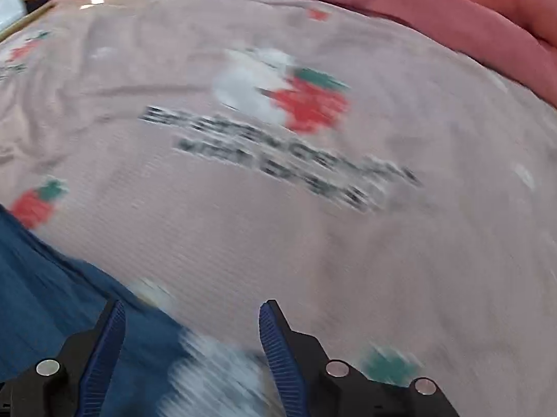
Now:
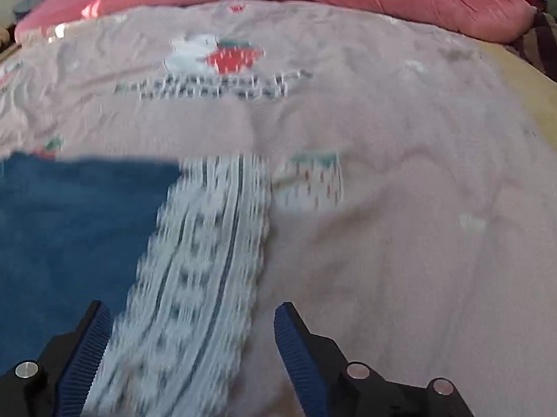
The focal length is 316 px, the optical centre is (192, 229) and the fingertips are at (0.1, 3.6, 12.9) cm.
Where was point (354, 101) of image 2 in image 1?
[460, 242]
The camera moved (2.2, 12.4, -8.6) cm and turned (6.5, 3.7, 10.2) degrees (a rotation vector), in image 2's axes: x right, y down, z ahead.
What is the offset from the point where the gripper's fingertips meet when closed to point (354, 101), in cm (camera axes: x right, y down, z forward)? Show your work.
Same point in image 1: (460, 242)
Lens distortion: too large to triangulate
Estimated depth ≈ 26.8 cm
Right of the camera ≈ 16.3 cm
Down from the camera ≈ -12.8 cm
From the fingertips = (right, down, depth) - fingertips = (16.3, -12.8, 26.8) - (0.1, 3.6, 12.9) = (16.2, -16.4, 13.9) cm
Would closing now pinch that exact spot? no
